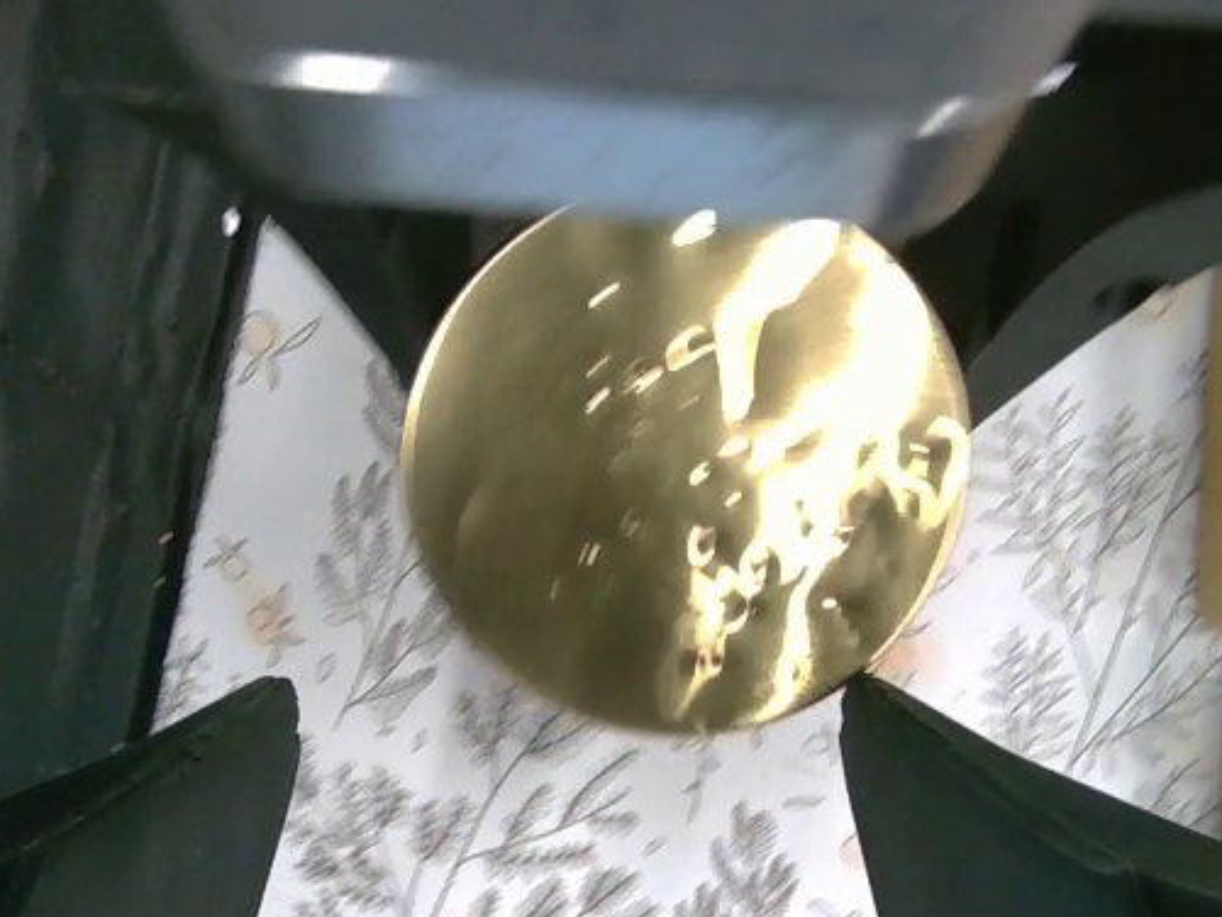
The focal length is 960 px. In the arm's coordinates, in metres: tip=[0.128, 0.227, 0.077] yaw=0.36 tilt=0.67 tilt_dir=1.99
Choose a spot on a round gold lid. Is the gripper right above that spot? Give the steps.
Round gold lid: pixel (686, 442)
Spot straight below the gripper: (567, 699)
Offset right in the image ≈ 0.018 m
Offset up in the image ≈ 0.040 m
Image right, in the arm's axes = (cos(yaw), sin(yaw)) = (cos(0.36), sin(0.36)) = (0.936, 0.352)
Image up, in the arm's axes = (-sin(yaw), cos(yaw)) = (-0.352, 0.936)
Move = offset right × image right + offset up × image up = 0.018 × (0.936, 0.352) + 0.040 × (-0.352, 0.936) = (0.003, 0.044) m
Target = tip + move = (0.128, 0.227) + (0.003, 0.044) = (0.131, 0.271) m
Length of the move = √(0.003² + 0.044²) = 0.044 m
Lined up (within 0.02 m)? 0.044 ≥ 0.02, so no
